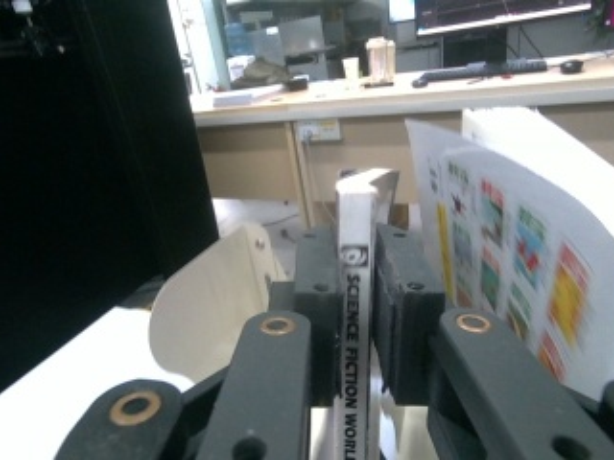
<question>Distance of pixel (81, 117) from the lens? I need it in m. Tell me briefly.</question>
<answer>1.31 metres from the camera.</answer>
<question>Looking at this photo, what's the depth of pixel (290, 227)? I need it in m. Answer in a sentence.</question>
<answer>I'd say 2.23 metres.</answer>
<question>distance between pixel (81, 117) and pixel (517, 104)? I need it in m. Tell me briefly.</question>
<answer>approx 1.36 metres</answer>
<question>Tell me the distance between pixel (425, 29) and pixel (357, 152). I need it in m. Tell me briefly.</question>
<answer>0.69 metres or so.</answer>
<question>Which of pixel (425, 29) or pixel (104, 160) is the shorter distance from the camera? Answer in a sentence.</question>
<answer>Pixel (104, 160) is the nearer one.</answer>
